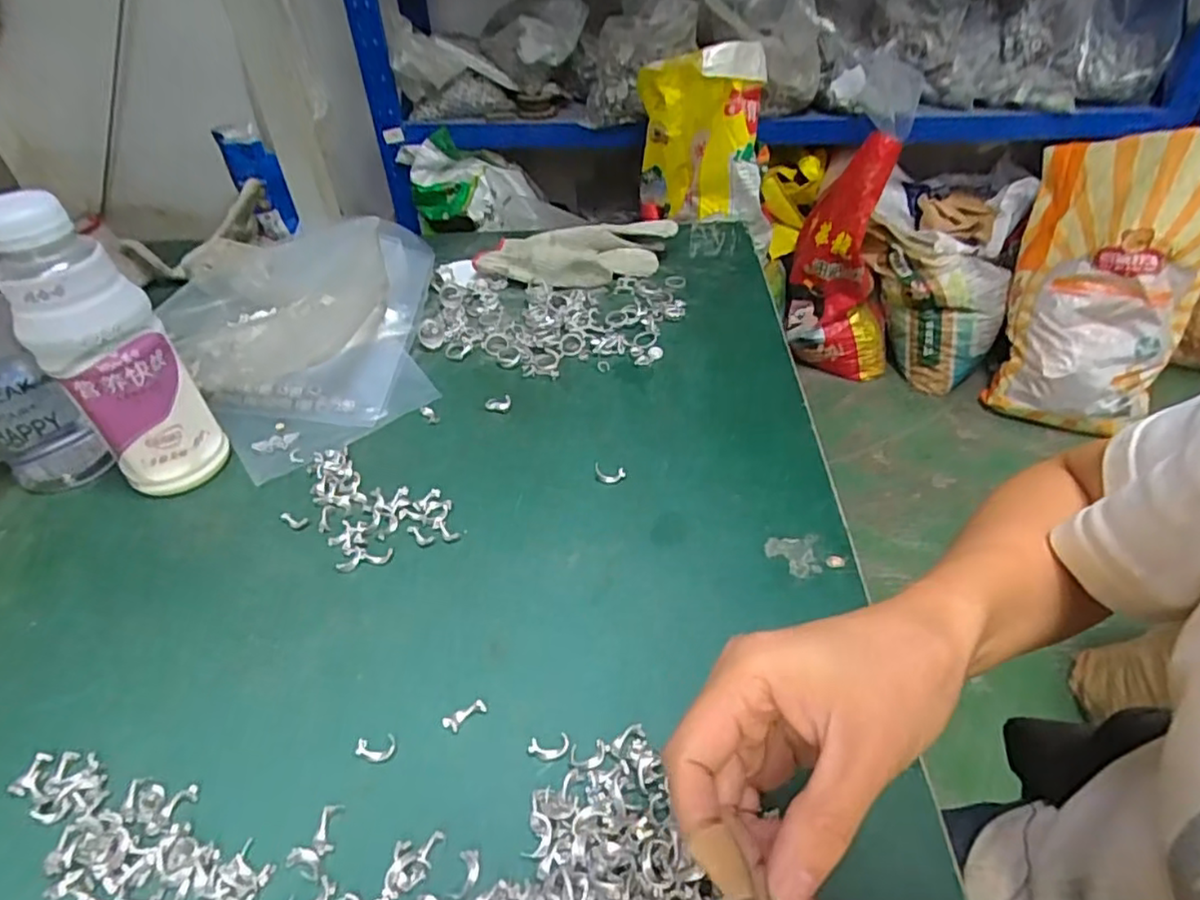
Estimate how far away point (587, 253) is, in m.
0.62
